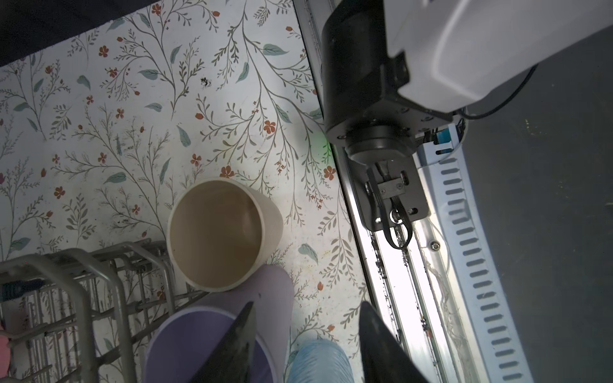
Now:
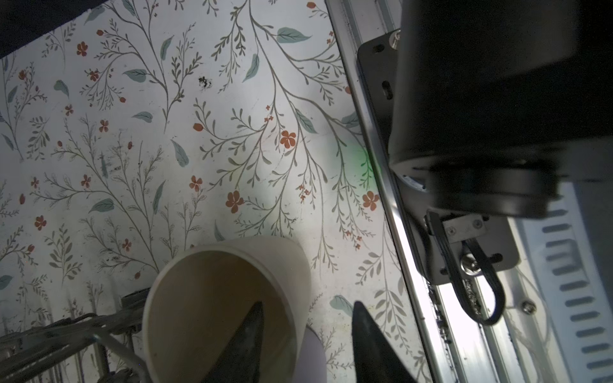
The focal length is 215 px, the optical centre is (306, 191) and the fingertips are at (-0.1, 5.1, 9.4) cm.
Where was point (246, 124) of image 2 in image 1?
[237, 114]
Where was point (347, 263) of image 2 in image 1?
[312, 219]
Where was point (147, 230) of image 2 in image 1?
[154, 197]
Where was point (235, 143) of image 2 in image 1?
[228, 129]
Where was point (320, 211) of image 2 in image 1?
[292, 181]
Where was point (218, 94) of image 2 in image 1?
[216, 91]
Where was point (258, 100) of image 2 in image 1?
[247, 97]
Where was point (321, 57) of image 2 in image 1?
[295, 67]
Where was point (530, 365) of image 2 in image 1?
[437, 288]
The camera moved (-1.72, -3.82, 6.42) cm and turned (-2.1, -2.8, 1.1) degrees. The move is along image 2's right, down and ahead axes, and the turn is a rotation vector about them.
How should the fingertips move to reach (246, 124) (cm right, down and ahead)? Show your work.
Match in image 1: (237, 114)
Lens distortion: small, but non-square pixels can throw off triangulation
Estimated depth ≈ 21.2 cm
Right of the camera ≈ -5.9 cm
Down from the camera ≈ -6.2 cm
Offset = (right, down, depth) - fingertips = (-5.9, -6.2, 21.2) - (-0.1, 5.1, 9.4) = (-5.8, -11.3, 11.8) cm
Between the fingers? no
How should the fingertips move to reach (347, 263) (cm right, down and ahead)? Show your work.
Match in image 1: (312, 219)
Lens distortion: small
With the camera's turn undone = (312, 219) rotated by (2.1, 2.8, -1.1) degrees = (323, 211)
Parallax in y = 211 - 263 = -52 px
Pixels from centre = 211 - 191 = 20 px
Depth = (focal length × move down - pixels from centre × move ahead) / parallax = (215 × (-3.82) - 20 × 6.42) / (-52) = (-821.3 - 128.4) / (-52) = -949.7 / (-52) = 18.3 cm
Right of the camera ≈ 3.5 cm
Down from the camera ≈ 5.7 cm
Offset = (right, down, depth) - fingertips = (3.5, 5.7, 18.3) - (-0.1, 5.1, 9.4) = (3.6, 0.6, 8.9) cm
Between the fingers? no
